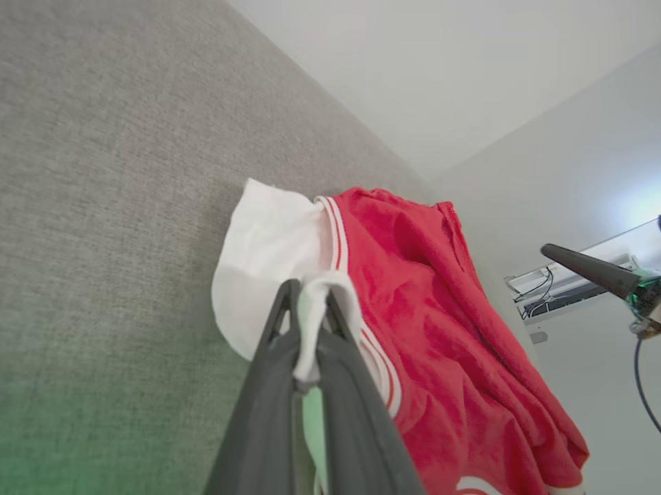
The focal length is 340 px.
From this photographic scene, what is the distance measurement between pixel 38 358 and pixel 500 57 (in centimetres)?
71.8

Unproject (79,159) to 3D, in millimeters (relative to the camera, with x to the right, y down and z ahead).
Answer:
(-89, -31, 112)

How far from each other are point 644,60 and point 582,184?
366 millimetres

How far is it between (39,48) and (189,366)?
0.134 metres

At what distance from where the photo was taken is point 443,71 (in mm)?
595

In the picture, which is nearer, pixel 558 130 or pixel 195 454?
pixel 195 454

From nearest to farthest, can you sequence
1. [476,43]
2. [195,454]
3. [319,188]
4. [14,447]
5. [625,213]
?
[14,447]
[195,454]
[319,188]
[476,43]
[625,213]

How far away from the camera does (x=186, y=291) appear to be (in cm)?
12.3

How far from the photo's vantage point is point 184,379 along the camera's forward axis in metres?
0.112

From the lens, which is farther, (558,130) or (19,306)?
(558,130)

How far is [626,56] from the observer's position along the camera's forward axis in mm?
625

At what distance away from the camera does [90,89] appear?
0.126 m

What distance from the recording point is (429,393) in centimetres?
18.6

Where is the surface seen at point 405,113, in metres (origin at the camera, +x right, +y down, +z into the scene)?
(0.144, -0.259, 0.660)

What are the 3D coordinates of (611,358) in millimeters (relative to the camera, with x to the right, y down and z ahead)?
(907, 359, 1148)

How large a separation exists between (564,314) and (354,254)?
4.723 ft

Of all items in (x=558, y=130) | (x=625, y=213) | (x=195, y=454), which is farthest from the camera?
(x=625, y=213)

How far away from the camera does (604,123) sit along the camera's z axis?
0.766m

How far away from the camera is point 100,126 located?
123 millimetres

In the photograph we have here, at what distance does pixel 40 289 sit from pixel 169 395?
50 millimetres

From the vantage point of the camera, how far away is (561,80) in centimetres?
65.2

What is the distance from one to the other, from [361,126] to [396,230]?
0.142 metres

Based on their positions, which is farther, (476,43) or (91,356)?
(476,43)
